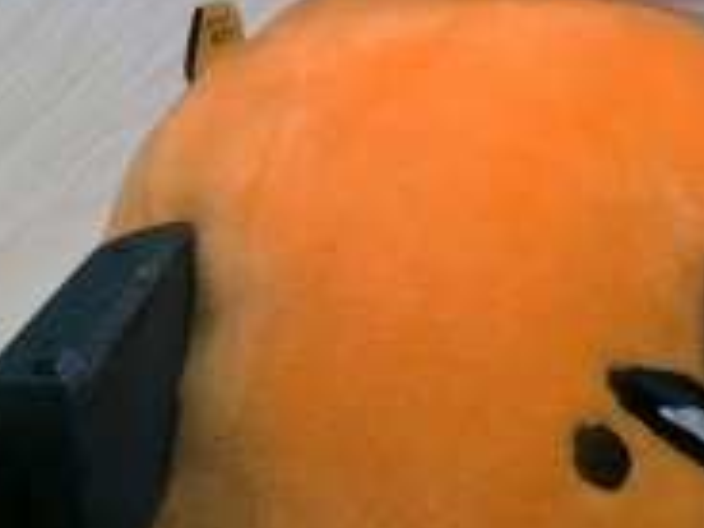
How far away from the viewer does the plush toy @ 472,319 sit (millimetres)? Roughly is fine. -> ~81 millimeters
Which of point 212,86 or point 522,380 is the shorter distance from the camera? -> point 522,380
I'd like the distance from the camera to point 200,220. (Unit: millimetres) Roughly is fine. -> ~93 millimeters
Could you tell me how far apart the plush toy @ 472,319 and point 346,239 really are (millimetres)? Roughly is fine. -> ~15 millimeters
What's the z-distance of point 346,239 from the camera (millimetres)? Roughly is fine. -> ~85 millimeters
Depth of point 572,63 from the viewer (millimetres)? Roughly is fine. -> ~92 millimeters
Work out how far point 545,453 is from the camera's viewpoint. (Unit: millimetres) Roughly is fine. -> ~79 millimeters
